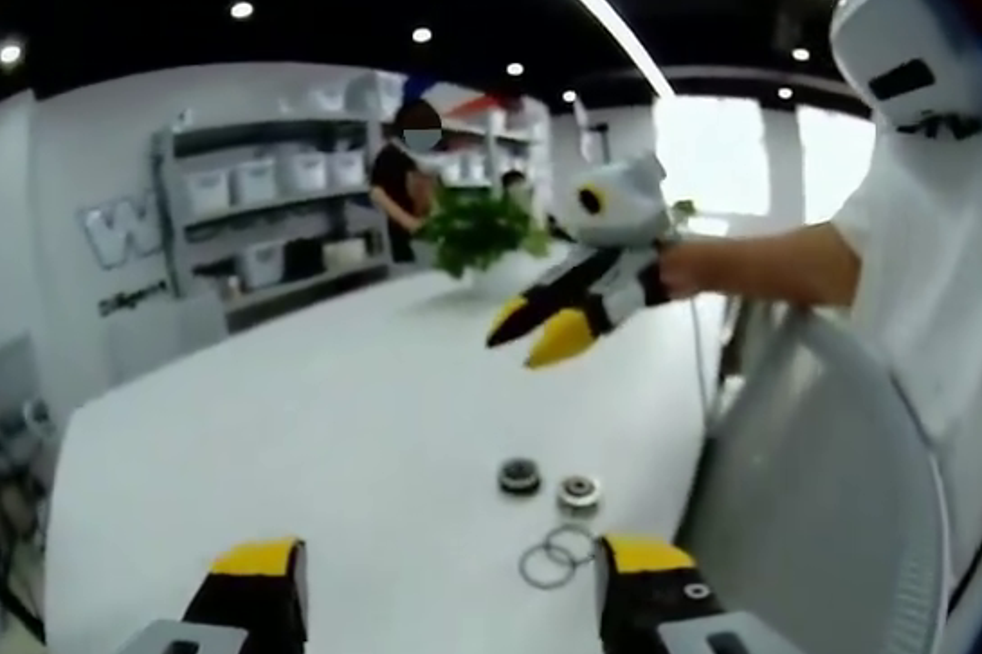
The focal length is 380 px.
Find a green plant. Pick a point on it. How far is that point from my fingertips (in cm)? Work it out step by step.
Where the fingertips would meet: at (452, 542), depth ≈ 11.6 cm
Green plant: at (474, 227), depth ≈ 91.3 cm
Forward = object depth - fingertip depth = 91.3 - 11.6 = 79.7 cm
Right of the fingertips ≈ 7.9 cm
Down from the fingertips ≈ -39.6 cm
Straight-line distance = sqrt(forward^2 + right^2 + down^2) = sqrt(79.7^2 + 7.9^2 + (-39.6)^2) = 89.3 cm
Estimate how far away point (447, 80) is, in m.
3.263
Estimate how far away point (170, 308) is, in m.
1.015
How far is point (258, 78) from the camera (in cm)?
209.6
